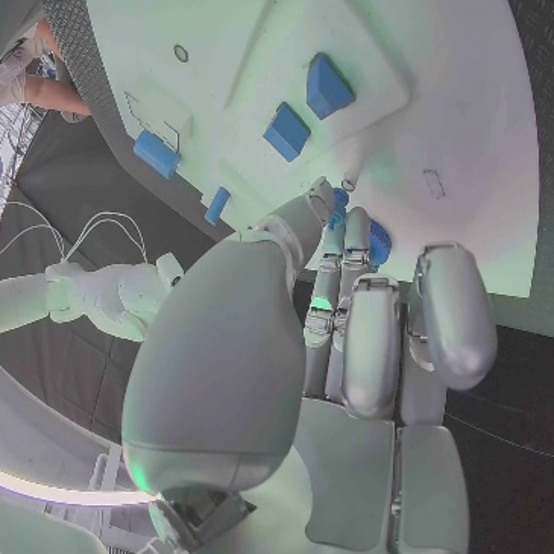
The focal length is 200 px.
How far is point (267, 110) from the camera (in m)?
0.114
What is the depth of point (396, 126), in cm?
8.5
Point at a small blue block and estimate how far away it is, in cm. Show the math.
Location: (286, 132)
Opposite edges: (274, 118), (301, 147)
Apparent size = sqrt((301 - 274)^2 + (147 - 118)^2) = 40 px
Real size ≈ 2.0 cm
Depth = focal length * real size / apparent size = 200 * 2.0 / 40 = 10.0 cm
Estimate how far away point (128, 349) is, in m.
0.924
